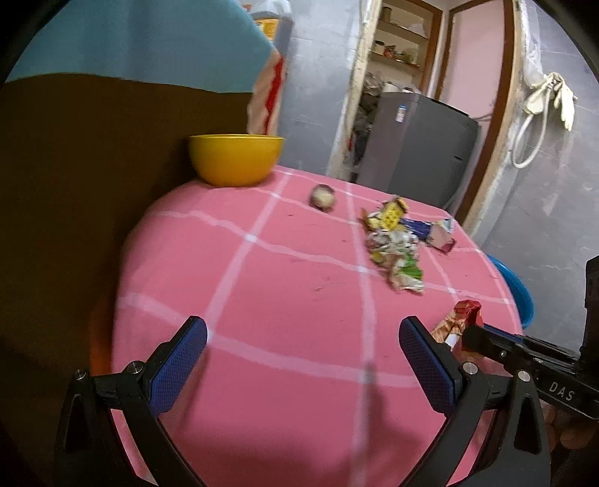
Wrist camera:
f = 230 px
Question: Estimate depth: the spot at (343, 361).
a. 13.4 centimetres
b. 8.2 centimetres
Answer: a. 13.4 centimetres

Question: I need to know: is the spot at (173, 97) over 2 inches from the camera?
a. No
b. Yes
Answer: b. Yes

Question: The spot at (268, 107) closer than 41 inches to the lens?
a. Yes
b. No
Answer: a. Yes

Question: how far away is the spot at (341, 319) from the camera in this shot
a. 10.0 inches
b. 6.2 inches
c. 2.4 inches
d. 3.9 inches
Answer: b. 6.2 inches

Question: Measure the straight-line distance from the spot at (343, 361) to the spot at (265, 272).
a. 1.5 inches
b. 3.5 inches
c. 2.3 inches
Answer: b. 3.5 inches

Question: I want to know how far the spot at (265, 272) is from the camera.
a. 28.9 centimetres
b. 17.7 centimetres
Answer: b. 17.7 centimetres

